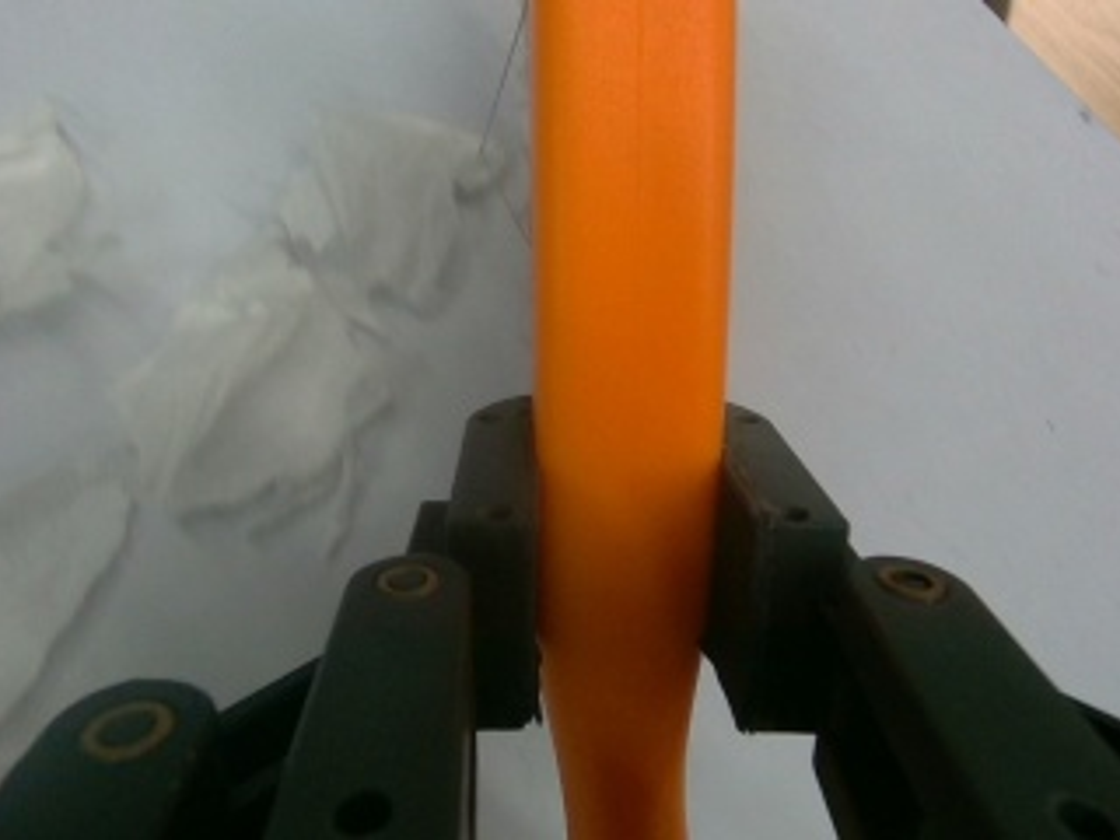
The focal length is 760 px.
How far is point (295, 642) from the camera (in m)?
0.15
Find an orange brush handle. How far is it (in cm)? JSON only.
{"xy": [635, 61], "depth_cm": 7.8}
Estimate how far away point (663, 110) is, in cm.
7.9
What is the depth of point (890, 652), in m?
0.06
